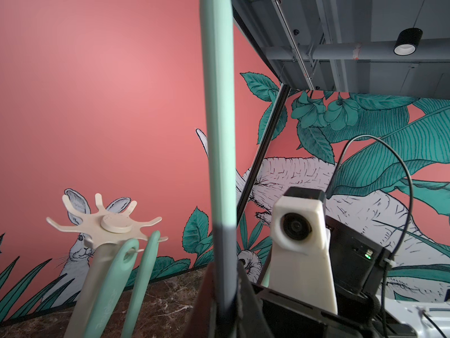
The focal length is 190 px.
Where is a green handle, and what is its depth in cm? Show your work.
Position in the image: (123, 262)
Edges: (102, 285), (121, 293)
Span in the image = √((121 − 102)² + (293 − 285)²) = 21 px
Physical span ≈ 1.7 cm
Distance from the camera = focal length × physical span / span in the image = 190 × 1.7 / 21 = 15.4 cm
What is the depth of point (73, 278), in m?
0.52
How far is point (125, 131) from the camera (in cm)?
51.6
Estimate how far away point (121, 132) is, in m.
0.51
